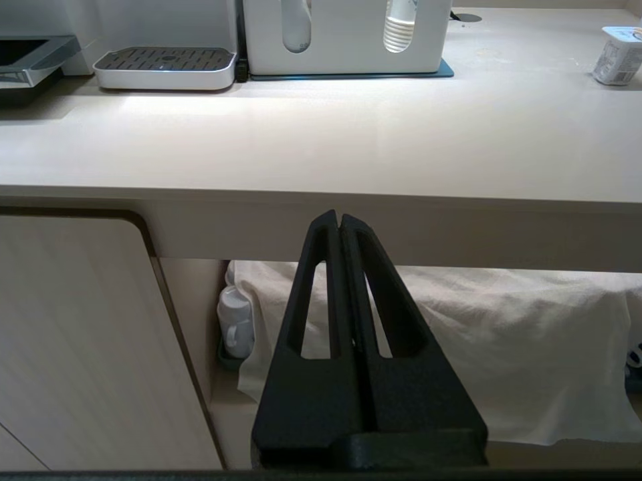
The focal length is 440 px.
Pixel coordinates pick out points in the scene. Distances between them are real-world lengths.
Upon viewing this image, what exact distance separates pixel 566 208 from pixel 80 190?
472mm

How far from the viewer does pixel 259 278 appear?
74.5 cm

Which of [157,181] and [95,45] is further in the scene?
[95,45]

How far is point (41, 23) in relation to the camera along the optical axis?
56.3 cm

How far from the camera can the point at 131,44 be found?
2.058ft

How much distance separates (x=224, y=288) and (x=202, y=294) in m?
0.133

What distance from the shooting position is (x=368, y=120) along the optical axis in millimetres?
531

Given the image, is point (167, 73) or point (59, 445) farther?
point (59, 445)

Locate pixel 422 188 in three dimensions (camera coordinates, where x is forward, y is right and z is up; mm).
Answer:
(427, 98, 50)

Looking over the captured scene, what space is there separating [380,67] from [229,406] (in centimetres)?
61.7

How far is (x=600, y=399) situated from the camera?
74.3 centimetres

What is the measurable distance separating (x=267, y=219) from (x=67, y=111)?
0.321m

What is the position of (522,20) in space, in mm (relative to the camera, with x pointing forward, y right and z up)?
(861, 390, 428)

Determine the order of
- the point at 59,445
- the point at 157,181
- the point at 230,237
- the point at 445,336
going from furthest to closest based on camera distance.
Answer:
1. the point at 59,445
2. the point at 445,336
3. the point at 230,237
4. the point at 157,181

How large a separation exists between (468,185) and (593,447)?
2.221 feet

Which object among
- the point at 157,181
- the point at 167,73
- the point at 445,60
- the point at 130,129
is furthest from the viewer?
the point at 445,60

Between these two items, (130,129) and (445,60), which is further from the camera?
(445,60)

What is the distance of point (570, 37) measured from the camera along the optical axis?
2.581ft

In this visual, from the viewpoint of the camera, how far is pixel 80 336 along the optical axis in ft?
1.904

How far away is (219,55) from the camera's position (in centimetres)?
61.4

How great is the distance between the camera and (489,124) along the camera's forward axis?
0.531 metres

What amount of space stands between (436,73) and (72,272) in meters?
0.560

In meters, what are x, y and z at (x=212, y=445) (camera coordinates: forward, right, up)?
(0.812, -0.206, -0.391)
